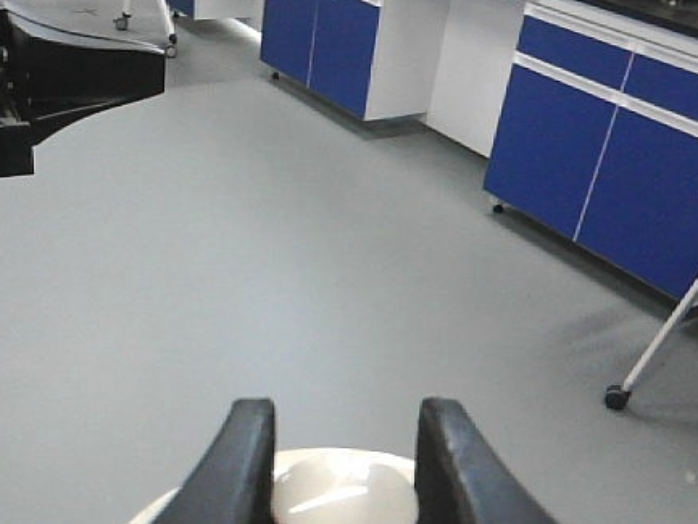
### How far apart, point to point, are the surface at (432, 373) and the surface at (113, 55)?
[A] 5.1 ft [B] 2.5 ft
[A]

### Please identify which of the surface at (113, 55) and the surface at (418, 278) is nearest the camera.
[A] the surface at (418, 278) [B] the surface at (113, 55)
[B]

### Straight-line distance, the surface at (627, 65) to the surface at (465, 94)?
[A] 3.3 ft [B] 4.6 ft
[A]

### Can you measure the surface at (250, 197) to the surface at (316, 241)?
[A] 1.1 ft [B] 2.1 ft
[A]

### Is the surface at (432, 373) less than 3.4 ft away from where the picture was taken?
[A] Yes [B] No
[B]

### Is distance camera to the surface at (316, 241) smaller than 17 ft?
[A] Yes [B] No
[A]

### Quick one: depth of the surface at (465, 94)?
[A] 14.6 ft [B] 10.0 ft [C] 31.5 ft [D] 21.5 ft
[B]

